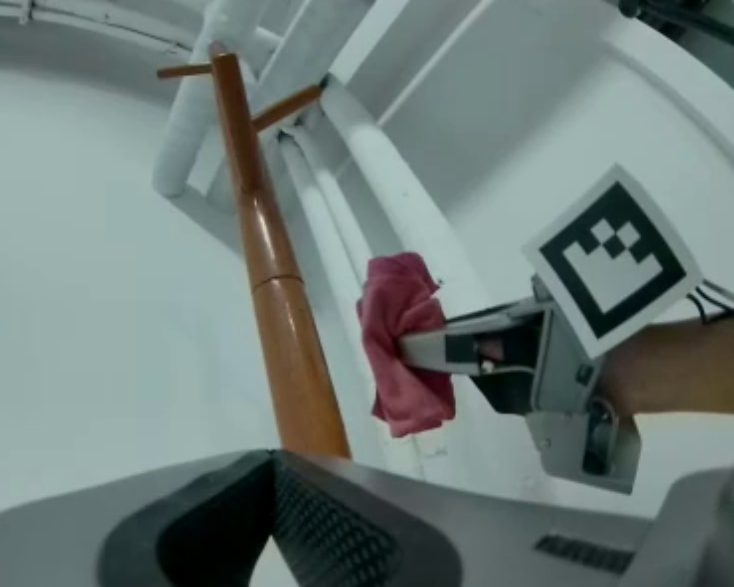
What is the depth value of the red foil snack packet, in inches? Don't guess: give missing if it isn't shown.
missing

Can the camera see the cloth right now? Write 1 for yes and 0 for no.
1

